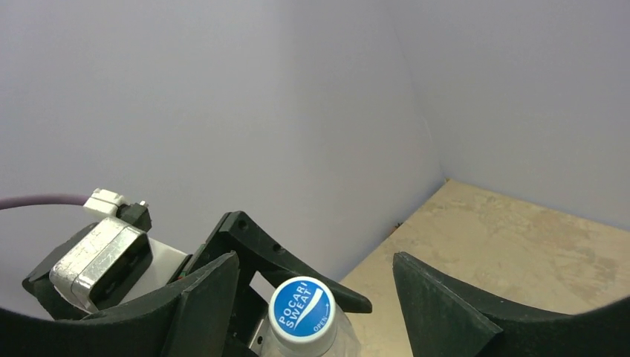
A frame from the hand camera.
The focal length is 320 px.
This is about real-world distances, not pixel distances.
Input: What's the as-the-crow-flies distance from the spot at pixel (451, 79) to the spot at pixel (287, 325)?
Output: 735 mm
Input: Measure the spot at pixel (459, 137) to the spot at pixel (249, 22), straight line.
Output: 569 mm
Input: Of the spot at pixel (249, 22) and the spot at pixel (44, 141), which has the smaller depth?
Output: The spot at pixel (44, 141)
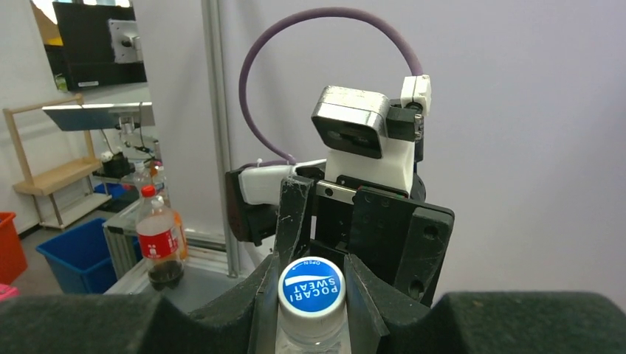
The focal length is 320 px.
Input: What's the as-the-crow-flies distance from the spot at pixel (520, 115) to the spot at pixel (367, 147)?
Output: 573 mm
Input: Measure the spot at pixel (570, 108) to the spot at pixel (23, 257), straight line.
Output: 2747 mm
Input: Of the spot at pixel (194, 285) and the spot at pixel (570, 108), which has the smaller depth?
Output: The spot at pixel (570, 108)
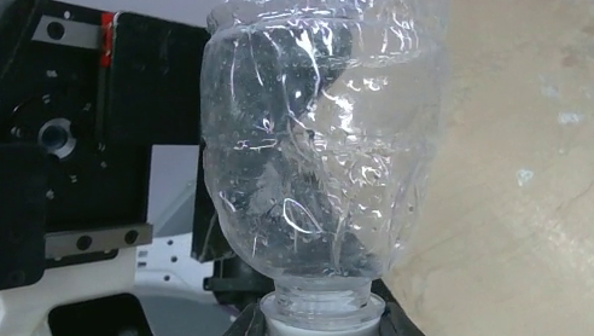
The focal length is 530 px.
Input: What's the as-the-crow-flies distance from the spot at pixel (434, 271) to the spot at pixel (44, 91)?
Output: 430 mm
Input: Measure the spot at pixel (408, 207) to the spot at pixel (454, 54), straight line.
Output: 526 mm
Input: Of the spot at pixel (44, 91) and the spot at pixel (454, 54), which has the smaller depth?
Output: The spot at pixel (44, 91)
